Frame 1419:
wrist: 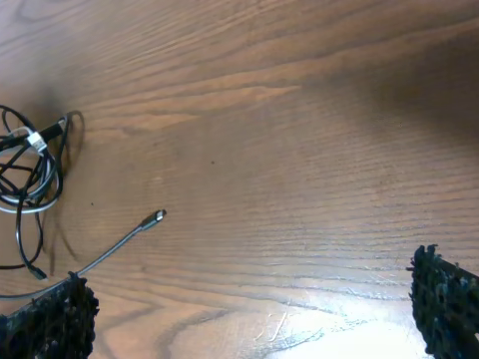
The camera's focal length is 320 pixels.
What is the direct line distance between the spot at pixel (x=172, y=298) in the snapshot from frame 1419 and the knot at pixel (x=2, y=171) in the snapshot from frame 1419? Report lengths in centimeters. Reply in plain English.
Roughly 26.2 cm.

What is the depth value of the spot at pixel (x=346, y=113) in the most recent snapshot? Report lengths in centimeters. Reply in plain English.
It's about 24.7 cm away.

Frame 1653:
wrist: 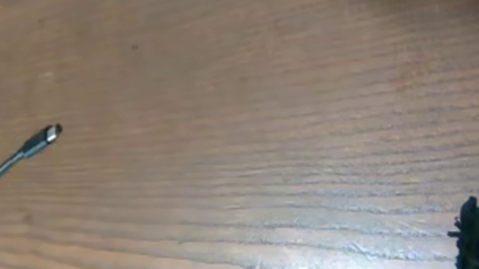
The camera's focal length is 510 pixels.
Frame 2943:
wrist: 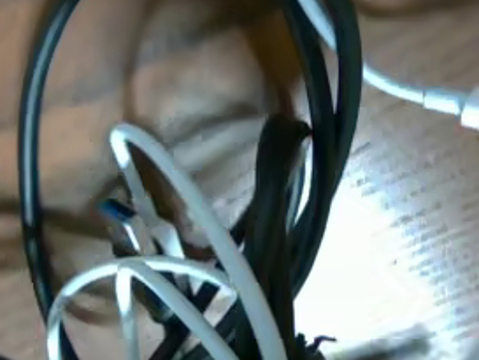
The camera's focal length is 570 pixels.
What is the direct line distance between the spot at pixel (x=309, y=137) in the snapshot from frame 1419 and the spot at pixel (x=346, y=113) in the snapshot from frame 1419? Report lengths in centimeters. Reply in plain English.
They're about 3.4 cm apart.

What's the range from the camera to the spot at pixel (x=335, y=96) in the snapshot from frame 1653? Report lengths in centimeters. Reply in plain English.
It's 24.8 cm away.

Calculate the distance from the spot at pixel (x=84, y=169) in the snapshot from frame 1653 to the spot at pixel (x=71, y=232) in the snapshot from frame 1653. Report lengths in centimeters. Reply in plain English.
It's about 4.0 cm.

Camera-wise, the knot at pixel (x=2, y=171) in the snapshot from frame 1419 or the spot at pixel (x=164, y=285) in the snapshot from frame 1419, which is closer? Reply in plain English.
The spot at pixel (x=164, y=285) in the snapshot from frame 1419 sits closer.

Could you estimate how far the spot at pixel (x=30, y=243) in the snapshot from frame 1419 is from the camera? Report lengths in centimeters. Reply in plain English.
Maybe 44.2 cm.

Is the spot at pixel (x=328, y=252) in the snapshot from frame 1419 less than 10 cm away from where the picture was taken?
no

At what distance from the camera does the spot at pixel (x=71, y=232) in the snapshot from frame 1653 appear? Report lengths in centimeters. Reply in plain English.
The spot at pixel (x=71, y=232) in the snapshot from frame 1653 sits about 31.3 cm away.

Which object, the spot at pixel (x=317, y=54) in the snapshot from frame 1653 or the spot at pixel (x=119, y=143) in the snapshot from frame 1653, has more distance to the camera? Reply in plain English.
That's the spot at pixel (x=119, y=143) in the snapshot from frame 1653.

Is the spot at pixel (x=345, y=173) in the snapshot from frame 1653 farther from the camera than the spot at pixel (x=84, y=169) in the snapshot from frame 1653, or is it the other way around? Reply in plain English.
The spot at pixel (x=84, y=169) in the snapshot from frame 1653 is further.

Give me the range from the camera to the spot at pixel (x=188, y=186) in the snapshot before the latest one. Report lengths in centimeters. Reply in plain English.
28.0 cm or so.

